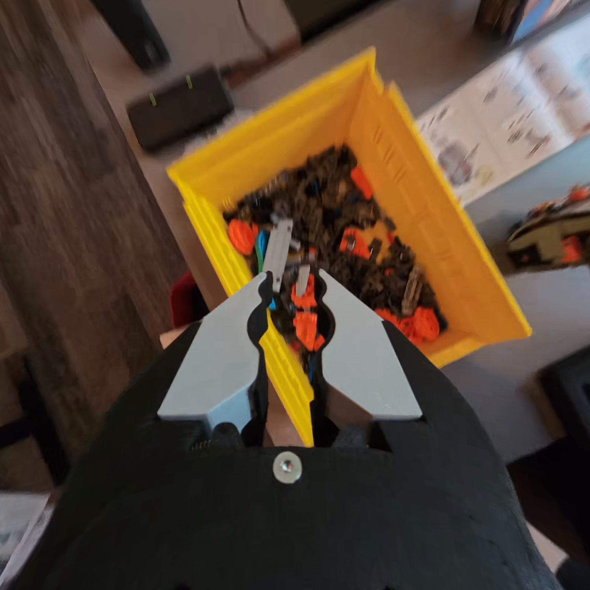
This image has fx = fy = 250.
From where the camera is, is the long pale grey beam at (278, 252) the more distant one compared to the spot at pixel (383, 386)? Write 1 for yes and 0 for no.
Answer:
1
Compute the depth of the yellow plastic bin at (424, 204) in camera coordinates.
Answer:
Around 24.3 centimeters.
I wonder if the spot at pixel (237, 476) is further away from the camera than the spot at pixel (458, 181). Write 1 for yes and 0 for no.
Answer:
0
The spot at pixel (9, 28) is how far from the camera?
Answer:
Around 112.7 centimeters.
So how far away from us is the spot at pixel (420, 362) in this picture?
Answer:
Around 7.8 centimeters.
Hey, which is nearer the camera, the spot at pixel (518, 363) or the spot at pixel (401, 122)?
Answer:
The spot at pixel (401, 122).
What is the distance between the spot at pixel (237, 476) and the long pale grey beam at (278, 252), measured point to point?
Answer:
Around 25.9 centimeters.
